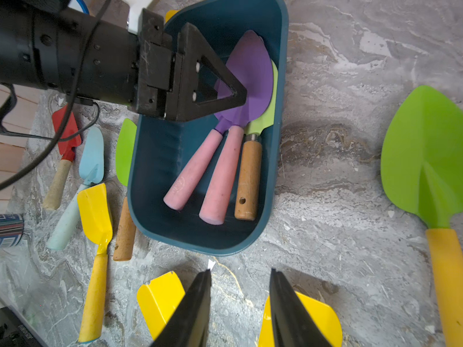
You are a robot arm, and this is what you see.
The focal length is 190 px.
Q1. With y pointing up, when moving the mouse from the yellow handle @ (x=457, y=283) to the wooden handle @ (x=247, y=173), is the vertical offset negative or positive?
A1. positive

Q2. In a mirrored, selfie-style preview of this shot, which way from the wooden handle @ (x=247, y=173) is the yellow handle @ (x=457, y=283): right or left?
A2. left

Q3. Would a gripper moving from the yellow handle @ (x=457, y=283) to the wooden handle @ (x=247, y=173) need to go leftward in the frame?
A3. yes

